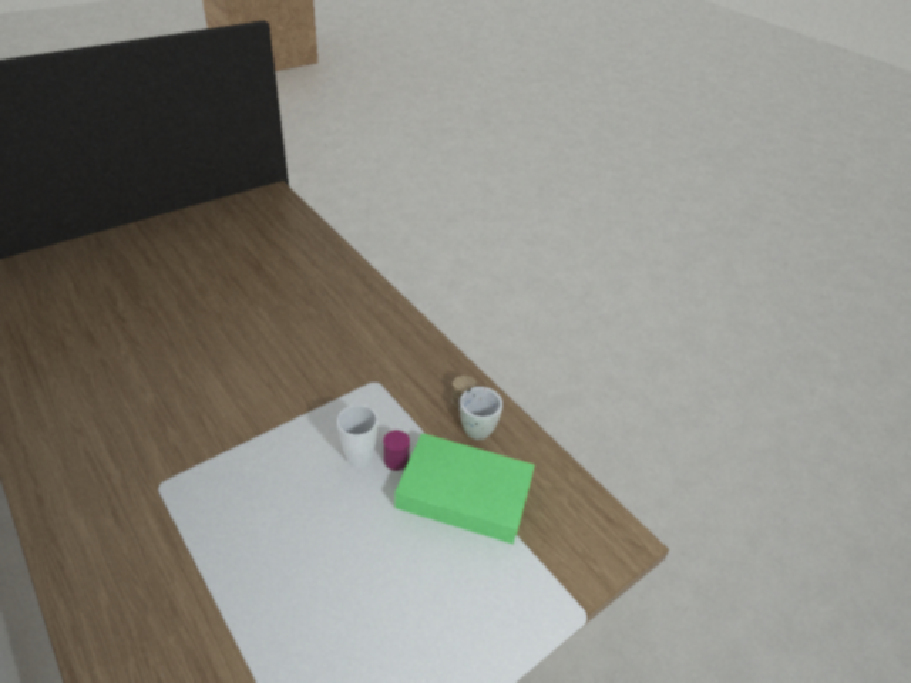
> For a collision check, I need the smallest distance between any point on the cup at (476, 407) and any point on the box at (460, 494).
about 33 mm
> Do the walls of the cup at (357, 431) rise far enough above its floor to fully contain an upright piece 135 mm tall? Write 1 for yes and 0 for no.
0
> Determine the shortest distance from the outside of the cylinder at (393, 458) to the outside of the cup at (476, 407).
about 79 mm
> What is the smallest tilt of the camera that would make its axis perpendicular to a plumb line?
about 43°
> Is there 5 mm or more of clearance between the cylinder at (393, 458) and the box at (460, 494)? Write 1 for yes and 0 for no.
1
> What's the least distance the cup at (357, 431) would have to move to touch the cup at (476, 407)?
about 115 mm
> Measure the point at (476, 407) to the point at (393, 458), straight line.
about 145 mm
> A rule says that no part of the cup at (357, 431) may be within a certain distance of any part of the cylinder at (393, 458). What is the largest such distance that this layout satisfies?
about 9 mm
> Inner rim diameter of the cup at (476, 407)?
about 50 mm
